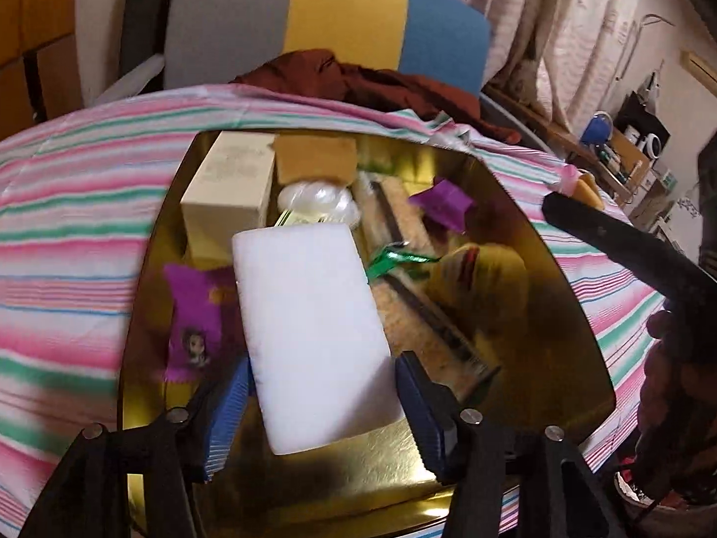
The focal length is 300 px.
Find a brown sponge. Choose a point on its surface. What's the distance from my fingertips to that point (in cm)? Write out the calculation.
Where the fingertips would meet: pixel (322, 353), depth ≈ 13.1 cm
Brown sponge: pixel (314, 151), depth ≈ 20.8 cm
Forward = object depth - fingertip depth = 20.8 - 13.1 = 7.7 cm
Right of the fingertips ≈ -0.6 cm
Down from the fingertips ≈ -12.4 cm
Straight-line distance = √(forward² + right² + down²) = √(7.7² + (-0.6)² + (-12.4)²) = 14.6 cm
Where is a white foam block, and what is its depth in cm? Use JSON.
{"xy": [314, 335], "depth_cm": 11.8}
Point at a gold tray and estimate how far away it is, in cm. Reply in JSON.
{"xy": [369, 468], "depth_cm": 13.2}
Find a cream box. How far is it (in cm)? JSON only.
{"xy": [231, 182], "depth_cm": 17.8}
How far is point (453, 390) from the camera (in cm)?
14.0
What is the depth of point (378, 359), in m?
0.12
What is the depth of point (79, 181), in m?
0.24
